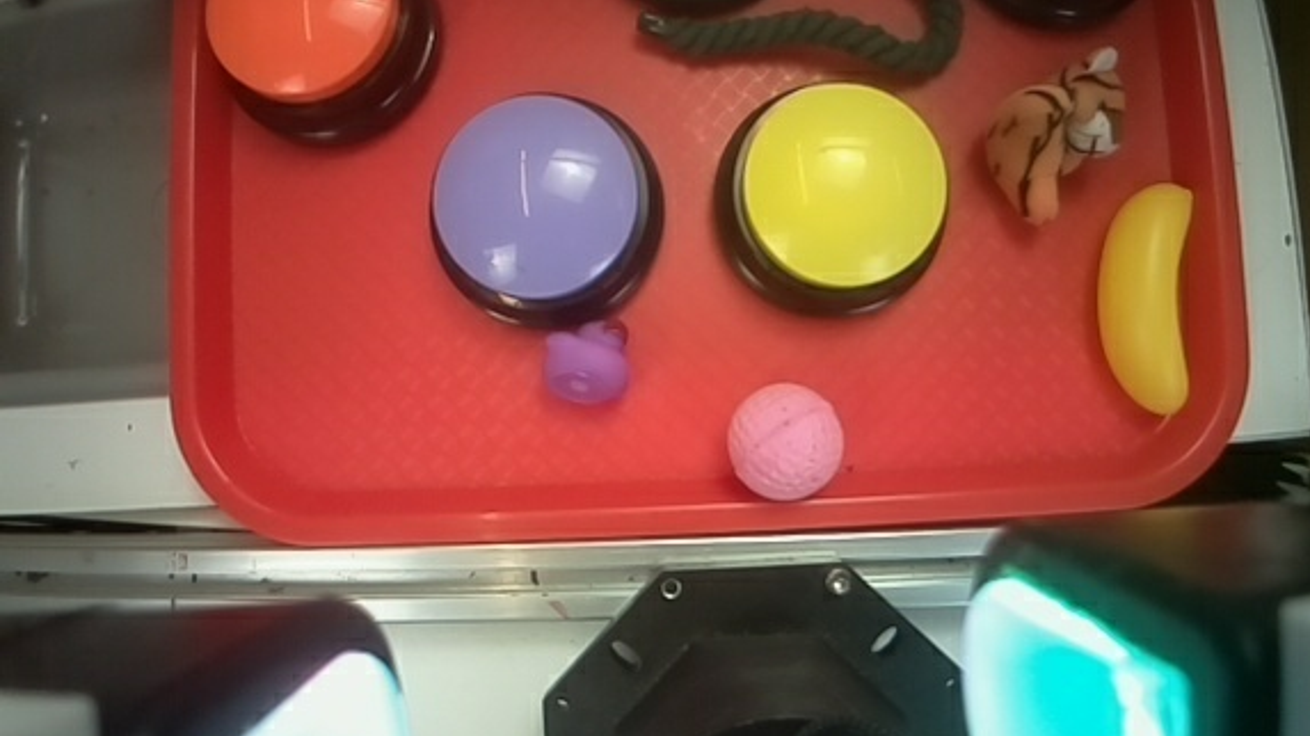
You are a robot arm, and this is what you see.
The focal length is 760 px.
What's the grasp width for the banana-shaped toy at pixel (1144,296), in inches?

1 in

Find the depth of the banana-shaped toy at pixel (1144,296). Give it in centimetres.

28 cm

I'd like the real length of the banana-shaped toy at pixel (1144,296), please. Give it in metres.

0.09 m

